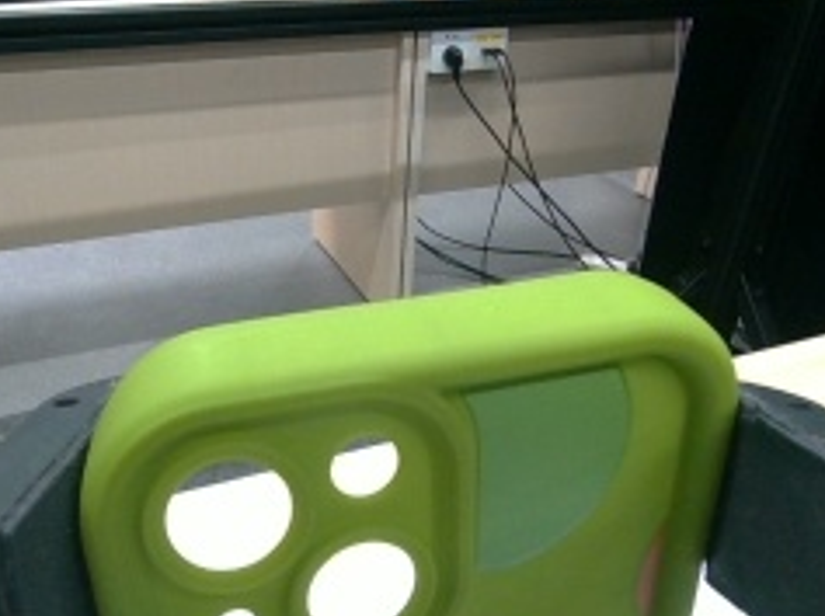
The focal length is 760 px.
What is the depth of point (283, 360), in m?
0.076
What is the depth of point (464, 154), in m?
1.659
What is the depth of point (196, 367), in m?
0.077
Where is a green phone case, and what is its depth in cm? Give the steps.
Position in the image: (422, 562)
Opposite edges: (81, 530), (708, 530)
Span in pixels = 708 − 81 = 627 px
True span ≈ 7.3 cm
Distance = focal length × true span / span in pixels = 760 × 7.3 / 627 = 8.8 cm
